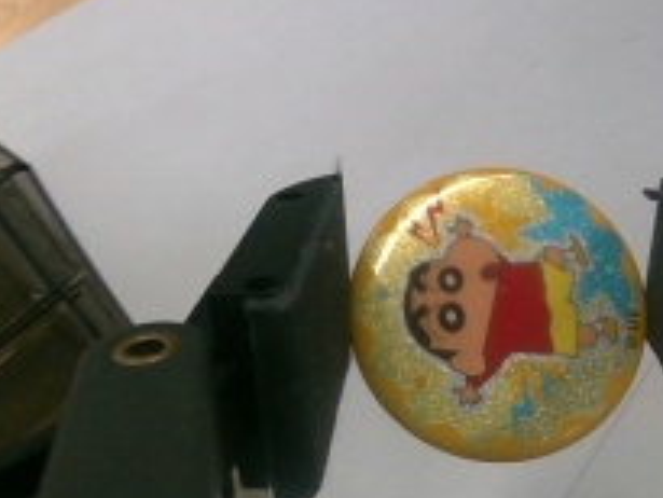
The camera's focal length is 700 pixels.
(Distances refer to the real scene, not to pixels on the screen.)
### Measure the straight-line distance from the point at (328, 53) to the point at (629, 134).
around 13.2 centimeters

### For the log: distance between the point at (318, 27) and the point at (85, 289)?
around 19.4 centimeters

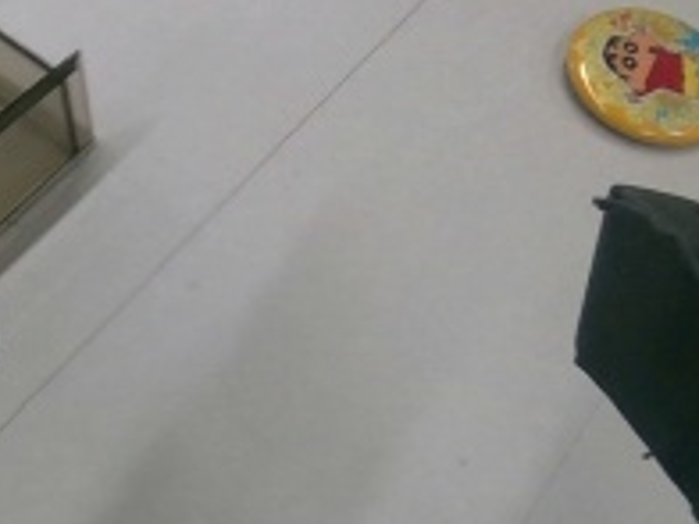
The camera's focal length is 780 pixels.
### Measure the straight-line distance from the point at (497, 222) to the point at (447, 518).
around 7.0 centimeters

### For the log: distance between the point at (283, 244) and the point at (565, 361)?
around 6.6 centimeters

